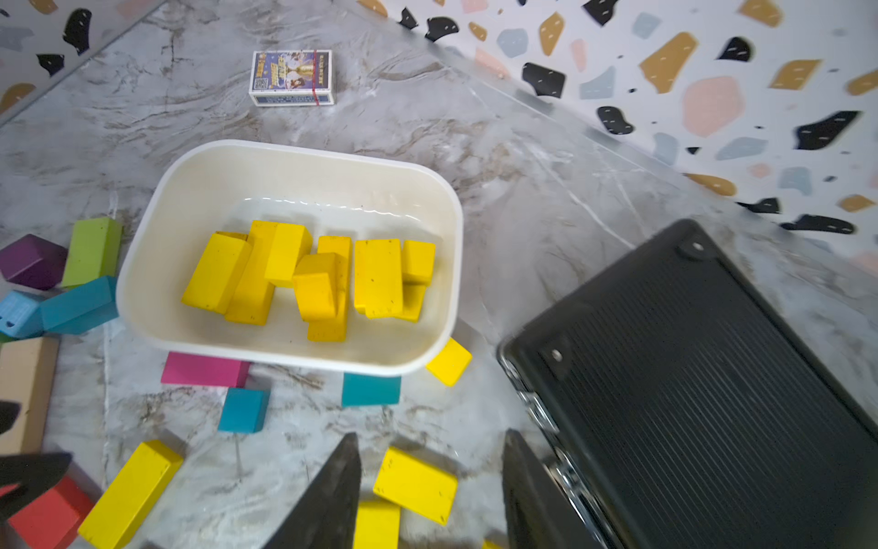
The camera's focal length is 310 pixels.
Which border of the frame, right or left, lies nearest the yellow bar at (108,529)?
left
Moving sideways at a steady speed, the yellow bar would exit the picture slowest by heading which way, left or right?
right
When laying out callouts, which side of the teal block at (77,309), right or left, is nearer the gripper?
right
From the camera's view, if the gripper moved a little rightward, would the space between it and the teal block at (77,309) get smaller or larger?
larger
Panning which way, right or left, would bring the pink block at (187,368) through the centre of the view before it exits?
left
